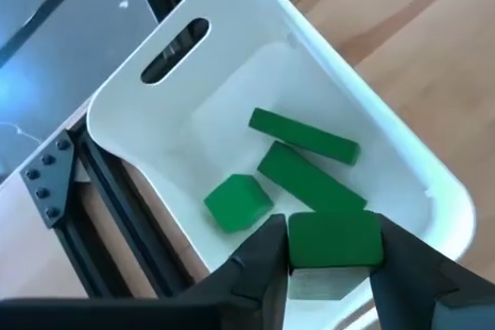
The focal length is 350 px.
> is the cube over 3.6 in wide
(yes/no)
No.
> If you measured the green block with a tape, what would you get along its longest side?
It comes to about 0.9 in.
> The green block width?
Best guess: 0.6 in.
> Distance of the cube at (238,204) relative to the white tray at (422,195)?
My estimate is 4.8 in.
